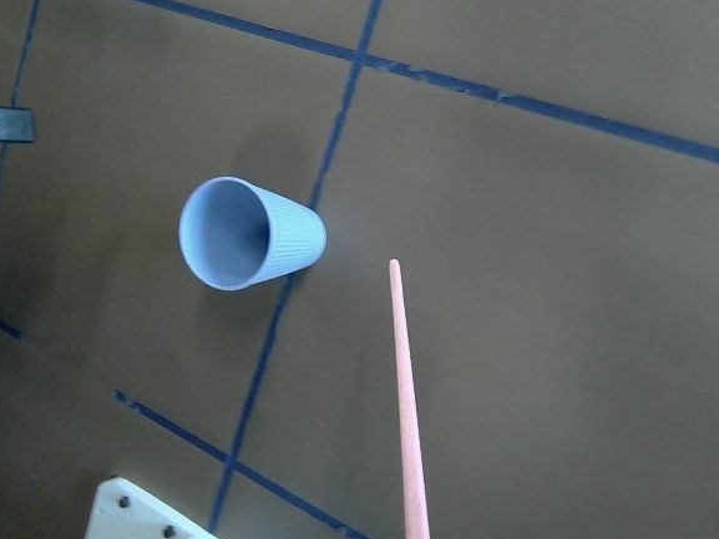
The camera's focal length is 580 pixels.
[request] What's the z-distance of the surface at x=18, y=29 from the camera (cm)? No need to be exact. Answer in JSON.
[reply] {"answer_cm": 65}
[request] The surface at x=705, y=367 is how far from the camera (cm)? No need to be exact. Answer in JSON.
[reply] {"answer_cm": 40}
[request] Find the depth of the surface at x=66, y=218. [cm] No need to be exact. Answer in JSON.
[reply] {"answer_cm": 63}
[request] Tell me: the surface at x=318, y=137 or the surface at x=619, y=530, which is nearer the camera? Answer in JSON.
[reply] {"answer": "surface at x=619, y=530"}
[request] Where along the depth axis is the surface at x=244, y=0, counting from the camera (cm)? No need to be exact. Answer in JSON.
[reply] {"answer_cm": 54}
